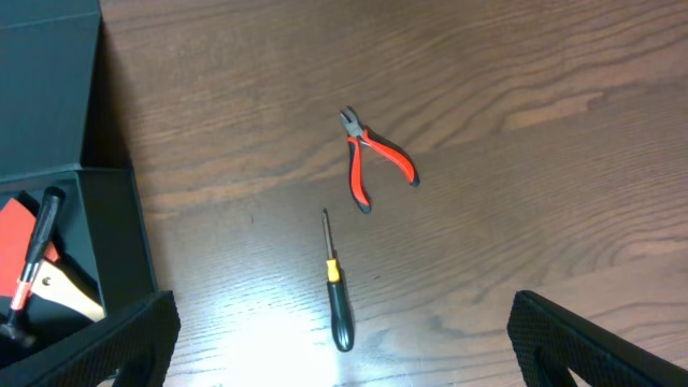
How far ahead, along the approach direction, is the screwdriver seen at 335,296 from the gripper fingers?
Approximately 21.8 centimetres.
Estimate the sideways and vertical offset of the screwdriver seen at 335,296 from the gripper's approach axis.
0.7 centimetres to the left; 18.2 centimetres down.
